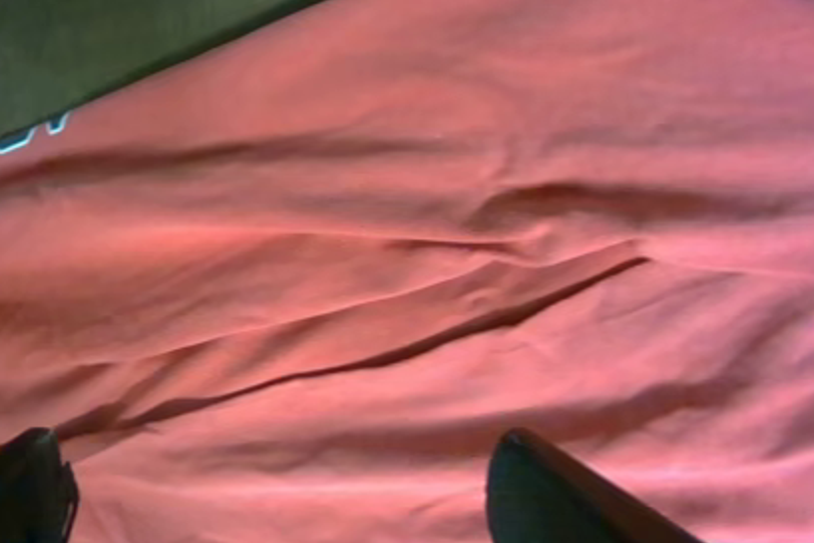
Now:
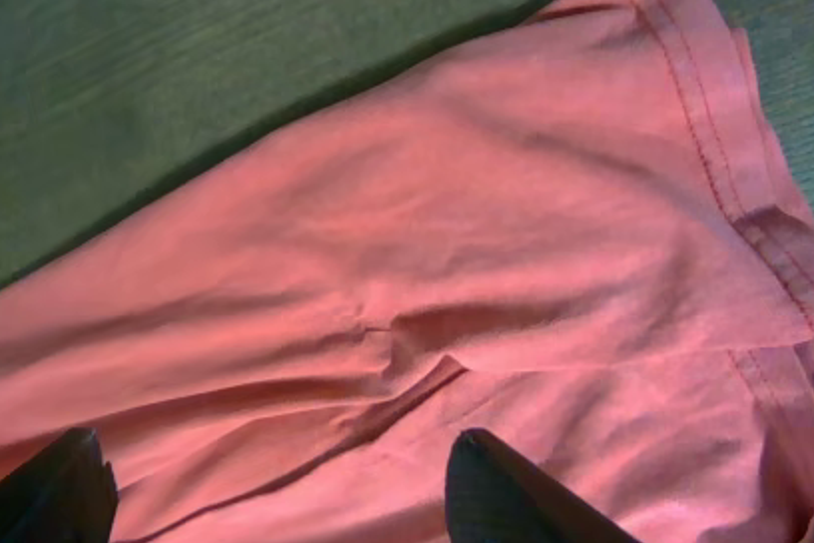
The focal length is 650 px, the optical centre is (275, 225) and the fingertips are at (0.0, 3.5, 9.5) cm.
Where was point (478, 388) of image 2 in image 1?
[649, 285]
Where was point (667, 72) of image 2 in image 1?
out of view
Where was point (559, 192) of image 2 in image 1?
out of view
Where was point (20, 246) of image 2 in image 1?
[130, 55]
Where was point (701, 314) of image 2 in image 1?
out of view
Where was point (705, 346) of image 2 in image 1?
out of view
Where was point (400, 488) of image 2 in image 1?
[528, 384]
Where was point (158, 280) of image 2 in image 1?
[290, 105]
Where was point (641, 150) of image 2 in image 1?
out of view
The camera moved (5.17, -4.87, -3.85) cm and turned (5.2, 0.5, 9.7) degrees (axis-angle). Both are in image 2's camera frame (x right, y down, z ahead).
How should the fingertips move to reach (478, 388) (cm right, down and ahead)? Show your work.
Same point in image 1: (649, 285)
Lens distortion: small
Corrected for the turn = (649, 285) rotated by (-5.2, -0.5, -9.7) degrees = (654, 280)
Parallax in x = 654 - 478 = 176 px
Pixels from centre = 654 - 275 = 379 px
Depth = (focal length * move right - pixels from centre * move ahead) / parallax = (650 * 5.17 - 379 * (-3.85)) / 176 = (3360.5 - (-1459.15)) / 176 = 4819.65 / 176 = 27.4 cm
Right of the camera = (x - centre x) * depth / focal length = (478 - 275) * 27.4 / 650 = 8.6 cm
Down from the camera = (y - centre y) * depth / focal length = (388 - 225) * 27.4 / 650 = 6.9 cm
Offset = (right, down, depth) - fingertips = (8.6, 6.9, 27.4) - (0.0, 3.5, 9.5) = (8.6, 3.4, 17.9) cm
Between the fingers? no
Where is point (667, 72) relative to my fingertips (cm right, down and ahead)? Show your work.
Same point in image 1: out of view, so can't triangulate
Depth ~ 23.2 cm
Right of the camera ~ 14.2 cm
Down from the camera ~ -5.5 cm
Offset = (right, down, depth) - fingertips = (14.2, -5.5, 23.2) - (0.0, 3.5, 9.5) = (14.2, -9.0, 13.7) cm
Between the fingers? no
